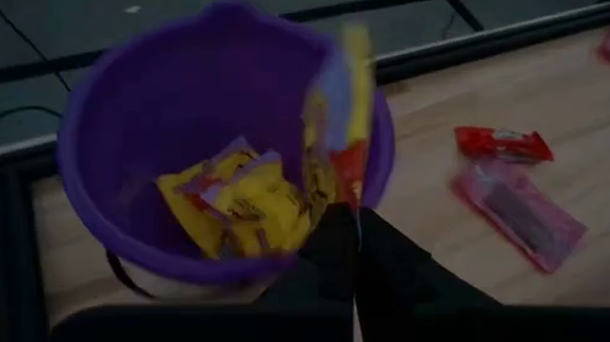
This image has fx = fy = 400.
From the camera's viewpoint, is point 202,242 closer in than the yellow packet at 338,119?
nope
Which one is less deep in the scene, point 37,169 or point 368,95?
point 368,95
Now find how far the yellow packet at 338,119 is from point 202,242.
~17.9 cm
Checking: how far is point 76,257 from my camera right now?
~28.8 cm
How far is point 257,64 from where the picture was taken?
~26.0 cm
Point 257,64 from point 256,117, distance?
~4.4 cm
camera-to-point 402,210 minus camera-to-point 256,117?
~4.7 cm
